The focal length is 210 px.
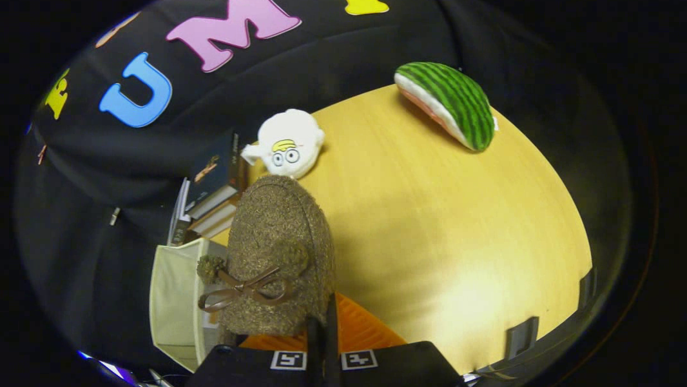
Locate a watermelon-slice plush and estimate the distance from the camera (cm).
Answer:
[450,102], 29.8 cm

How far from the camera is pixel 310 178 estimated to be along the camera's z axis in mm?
478

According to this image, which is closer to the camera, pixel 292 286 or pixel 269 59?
pixel 292 286

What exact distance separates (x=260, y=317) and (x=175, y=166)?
91.3 cm

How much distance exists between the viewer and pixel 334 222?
38.7 centimetres

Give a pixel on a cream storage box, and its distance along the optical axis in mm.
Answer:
(176, 299), 279 mm

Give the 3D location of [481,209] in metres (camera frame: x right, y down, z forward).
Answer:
(0.227, 0.024, 0.292)

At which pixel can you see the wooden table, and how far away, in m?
(441,228), 0.306 m

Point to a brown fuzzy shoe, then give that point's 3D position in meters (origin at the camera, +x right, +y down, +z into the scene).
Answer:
(278, 254), at (-0.037, 0.040, 0.112)

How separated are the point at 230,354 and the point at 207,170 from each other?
530mm

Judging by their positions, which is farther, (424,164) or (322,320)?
(424,164)

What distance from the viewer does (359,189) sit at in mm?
408

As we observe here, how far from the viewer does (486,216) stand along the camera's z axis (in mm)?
282

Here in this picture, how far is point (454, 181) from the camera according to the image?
339mm

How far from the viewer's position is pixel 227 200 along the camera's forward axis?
0.41 meters

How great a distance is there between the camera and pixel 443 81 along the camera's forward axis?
0.30 m

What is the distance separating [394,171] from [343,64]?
502mm

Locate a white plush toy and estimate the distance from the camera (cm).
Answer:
(290, 143), 42.6 cm

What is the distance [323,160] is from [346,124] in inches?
5.74

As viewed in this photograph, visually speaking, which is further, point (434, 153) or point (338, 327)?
point (434, 153)

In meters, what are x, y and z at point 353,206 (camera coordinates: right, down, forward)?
(0.019, 0.027, 0.393)

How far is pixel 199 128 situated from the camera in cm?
61.1
